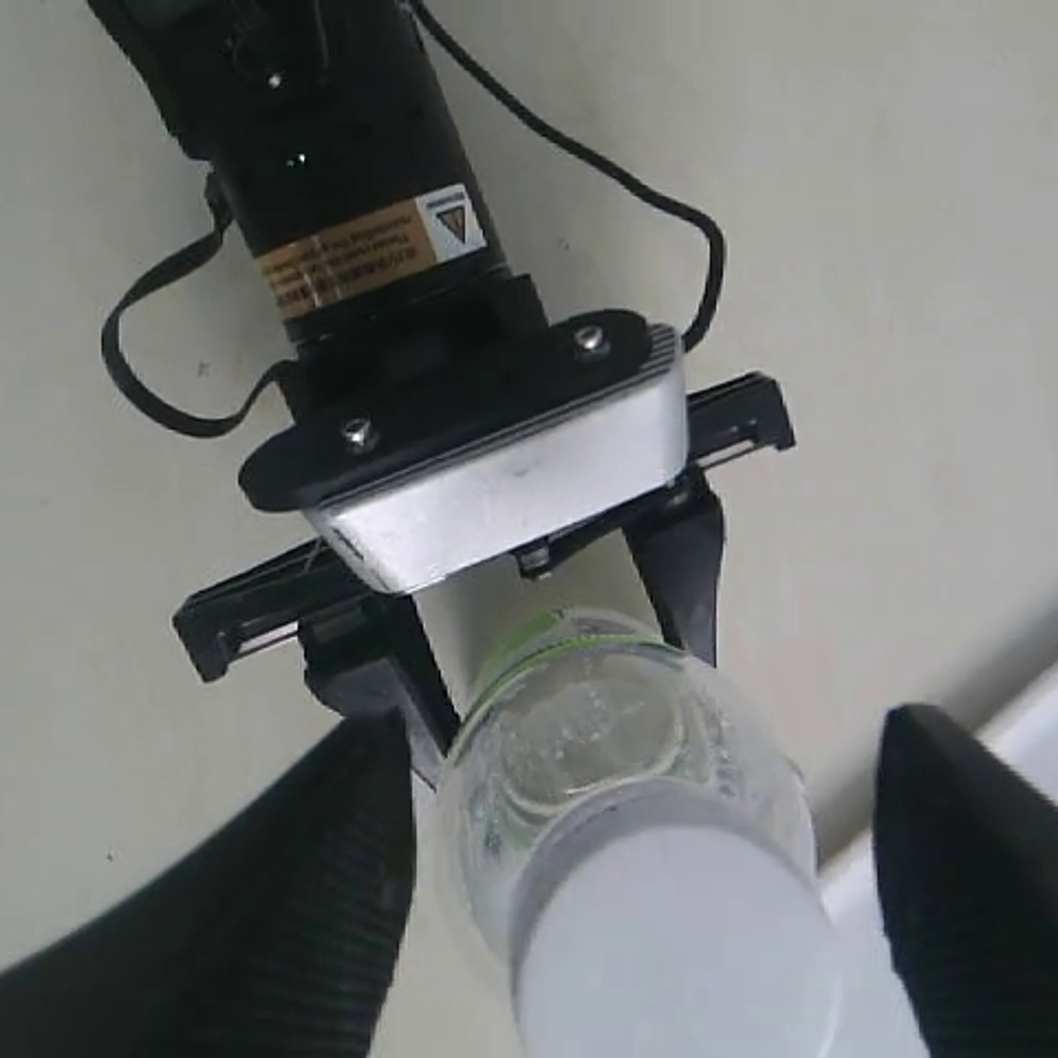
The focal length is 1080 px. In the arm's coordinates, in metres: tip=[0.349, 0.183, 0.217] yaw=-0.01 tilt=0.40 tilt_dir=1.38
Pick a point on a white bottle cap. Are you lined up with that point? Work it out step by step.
White bottle cap: at (686, 962)
Where the gripper would land: (612, 708)
Gap right in the image ~ 0.005 m
Gap up in the image ~ -0.021 m
Image right, in the arm's axes = (cos(yaw), sin(yaw)) = (cos(-0.01), sin(-0.01)) = (1.000, -0.010)
Image up, in the arm's axes = (-sin(yaw), cos(yaw)) = (0.010, 1.000)
Move = gap right * image right + gap up * image up = 0.005 * (1.000, -0.010) + (-0.021) * (0.010, 1.000) = (0.005, -0.021) m
Target = tip + move = (0.349, 0.183) + (0.005, -0.021) = (0.354, 0.162) m
Distance to move = sqrt(0.005**2 + (-0.021)**2) = 0.022 m
Lined up (within 0.02 m)? 0.022 >= 0.02, so no
